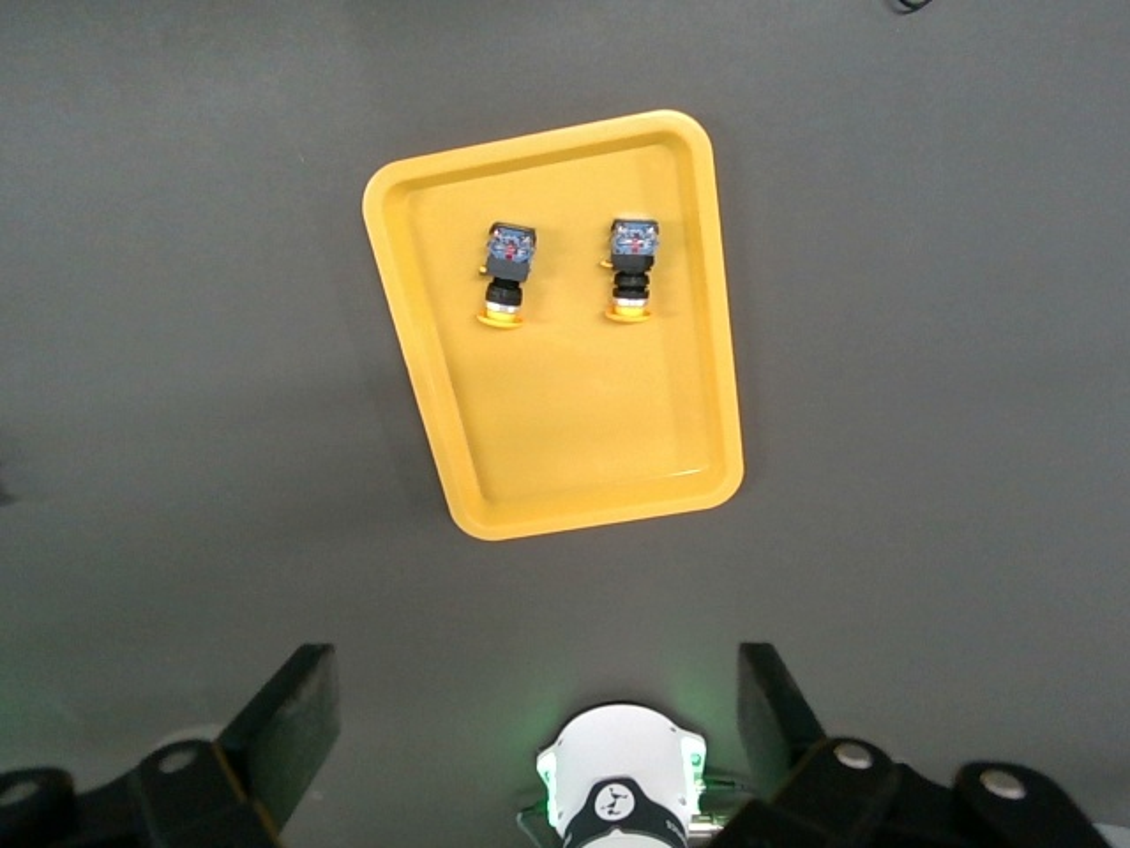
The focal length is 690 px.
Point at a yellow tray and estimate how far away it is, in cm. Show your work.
Position in the image: (574, 419)
Opposite edges: (529, 136), (600, 524)
Apparent span = √((600 − 529)² + (524 − 136)²) = 394 px
True span ≈ 33.3 cm
Depth = focal length × true span / apparent span = 690 × 33.3 / 394 = 58.3 cm
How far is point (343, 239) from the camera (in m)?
0.56
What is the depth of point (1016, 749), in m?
0.77
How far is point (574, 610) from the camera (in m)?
0.70
